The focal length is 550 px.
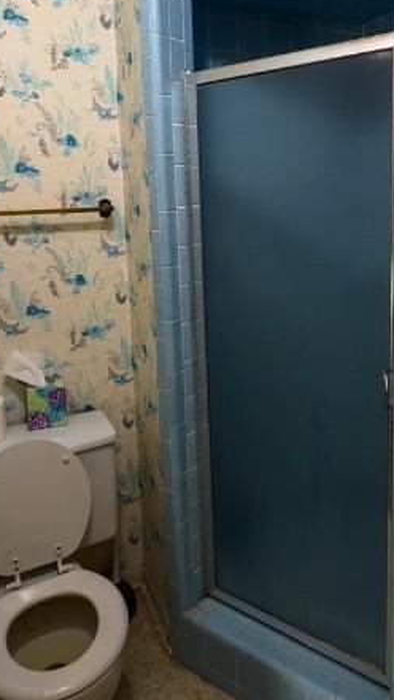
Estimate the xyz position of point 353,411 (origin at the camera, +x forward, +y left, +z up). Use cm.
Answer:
(143, -40, -15)

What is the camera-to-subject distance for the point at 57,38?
1.62 m

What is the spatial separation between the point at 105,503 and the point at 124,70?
138 cm

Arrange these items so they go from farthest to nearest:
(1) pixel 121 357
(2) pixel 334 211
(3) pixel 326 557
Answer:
(1) pixel 121 357 → (3) pixel 326 557 → (2) pixel 334 211

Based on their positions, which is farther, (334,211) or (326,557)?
(326,557)

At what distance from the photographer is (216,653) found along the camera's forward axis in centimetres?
177

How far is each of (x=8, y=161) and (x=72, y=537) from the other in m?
1.17

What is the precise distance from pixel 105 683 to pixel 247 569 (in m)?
0.55

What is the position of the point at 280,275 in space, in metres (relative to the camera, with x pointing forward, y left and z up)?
(1.48, -0.23, 0.21)

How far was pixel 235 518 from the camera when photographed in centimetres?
182

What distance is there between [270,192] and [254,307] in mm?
329

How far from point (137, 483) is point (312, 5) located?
193 cm

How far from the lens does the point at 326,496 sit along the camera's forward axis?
5.15 ft

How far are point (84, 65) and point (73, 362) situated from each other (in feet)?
3.21

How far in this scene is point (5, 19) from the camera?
1551 mm

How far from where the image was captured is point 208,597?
1.89 meters

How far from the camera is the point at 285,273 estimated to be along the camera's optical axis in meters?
1.47

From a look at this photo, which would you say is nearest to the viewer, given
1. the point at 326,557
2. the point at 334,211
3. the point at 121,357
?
the point at 334,211

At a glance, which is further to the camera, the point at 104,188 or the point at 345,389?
the point at 104,188

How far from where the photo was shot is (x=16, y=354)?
1.81 metres

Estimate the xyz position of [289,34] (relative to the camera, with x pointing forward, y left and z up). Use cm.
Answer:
(211, -39, 132)

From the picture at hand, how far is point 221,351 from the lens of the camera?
1.69 metres

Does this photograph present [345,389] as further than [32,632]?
No
